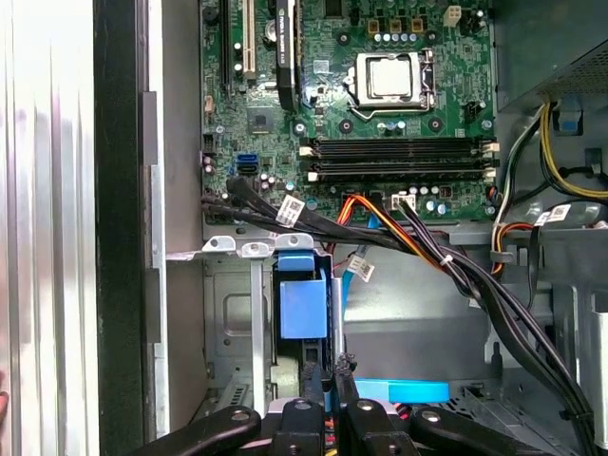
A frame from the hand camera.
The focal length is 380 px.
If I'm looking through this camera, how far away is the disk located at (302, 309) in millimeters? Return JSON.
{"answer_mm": 171}
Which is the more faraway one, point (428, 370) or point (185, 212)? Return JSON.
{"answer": "point (428, 370)"}
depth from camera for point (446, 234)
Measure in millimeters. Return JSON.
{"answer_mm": 320}
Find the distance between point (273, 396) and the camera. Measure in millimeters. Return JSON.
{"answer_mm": 175}
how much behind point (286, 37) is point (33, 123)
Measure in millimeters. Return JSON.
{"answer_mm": 83}
